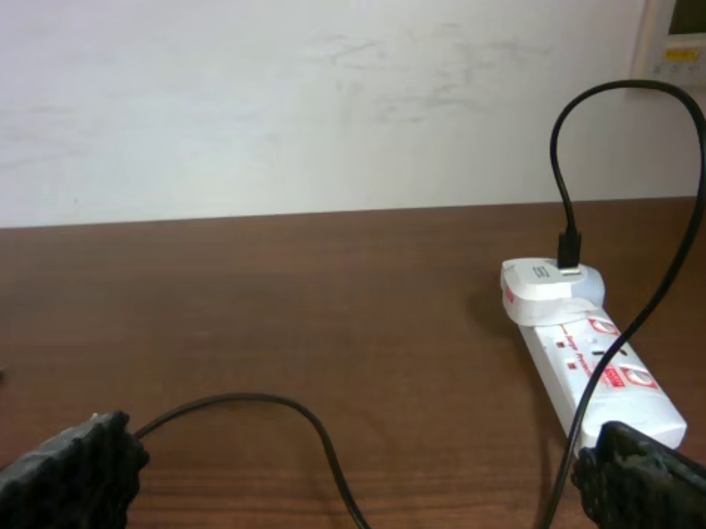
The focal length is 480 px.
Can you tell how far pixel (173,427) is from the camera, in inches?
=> 12.8 inches
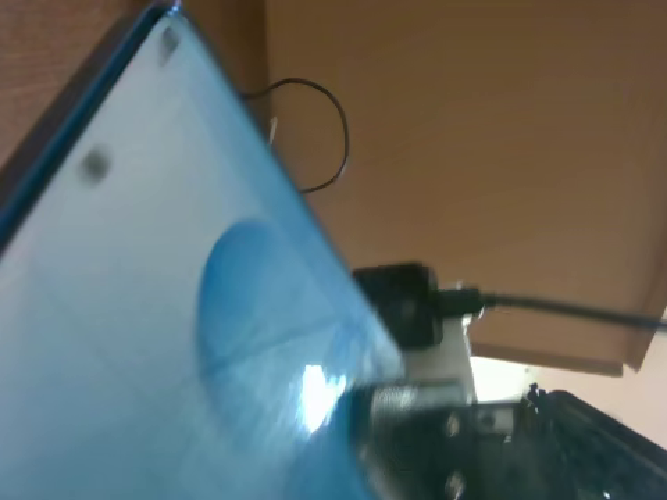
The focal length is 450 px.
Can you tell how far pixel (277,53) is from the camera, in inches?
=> 31.0 inches
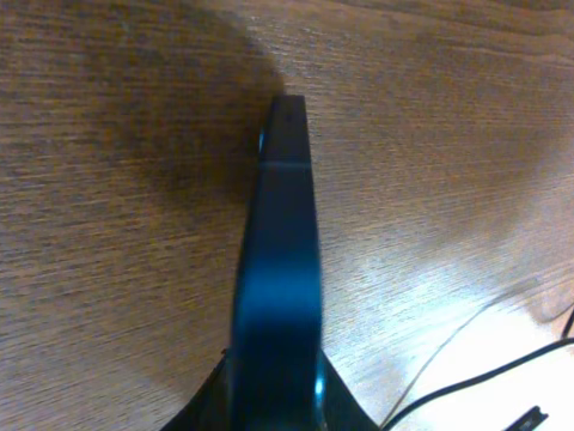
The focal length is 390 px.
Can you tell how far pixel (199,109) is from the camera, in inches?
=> 3.4 inches
